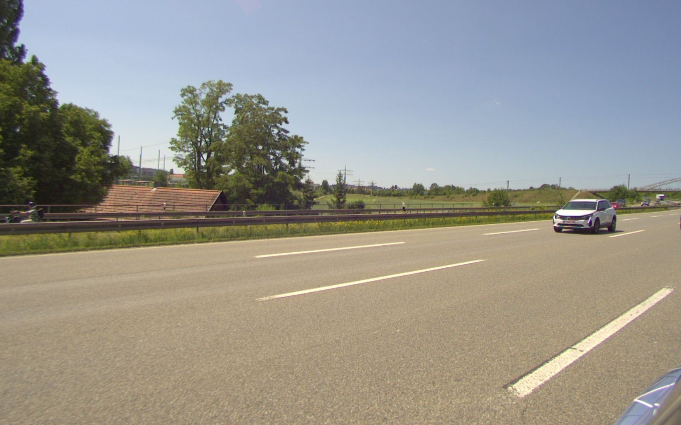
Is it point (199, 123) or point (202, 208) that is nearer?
point (202, 208)

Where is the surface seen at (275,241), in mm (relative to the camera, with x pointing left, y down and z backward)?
(2252, 972, -14214)

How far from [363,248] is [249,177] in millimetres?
24713

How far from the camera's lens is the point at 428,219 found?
77.3 feet

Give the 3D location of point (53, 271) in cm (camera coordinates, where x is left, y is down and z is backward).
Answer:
(577, 115, -797)

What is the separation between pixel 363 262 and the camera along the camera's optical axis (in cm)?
979

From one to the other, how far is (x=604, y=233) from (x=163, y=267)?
18880 millimetres

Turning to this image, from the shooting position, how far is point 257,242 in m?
13.8

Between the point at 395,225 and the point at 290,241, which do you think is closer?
the point at 290,241

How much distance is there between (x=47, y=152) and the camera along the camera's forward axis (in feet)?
89.6

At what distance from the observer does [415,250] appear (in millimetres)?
12246

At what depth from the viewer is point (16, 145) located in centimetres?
2716

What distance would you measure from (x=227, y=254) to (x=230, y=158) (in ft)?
94.5

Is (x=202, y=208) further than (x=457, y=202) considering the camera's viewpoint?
No

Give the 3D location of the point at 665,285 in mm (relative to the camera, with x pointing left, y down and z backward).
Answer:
(-5760, 1233, -7667)

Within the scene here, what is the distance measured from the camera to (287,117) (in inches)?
1492

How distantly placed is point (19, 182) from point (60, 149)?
484 cm

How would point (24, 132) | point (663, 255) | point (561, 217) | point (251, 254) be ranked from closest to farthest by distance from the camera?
point (251, 254) → point (663, 255) → point (561, 217) → point (24, 132)

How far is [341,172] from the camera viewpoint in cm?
4638

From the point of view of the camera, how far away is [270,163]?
36.1 metres

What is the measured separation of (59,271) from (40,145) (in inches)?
983

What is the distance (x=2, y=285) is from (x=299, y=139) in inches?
1281

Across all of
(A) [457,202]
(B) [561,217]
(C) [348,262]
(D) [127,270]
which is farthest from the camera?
(A) [457,202]
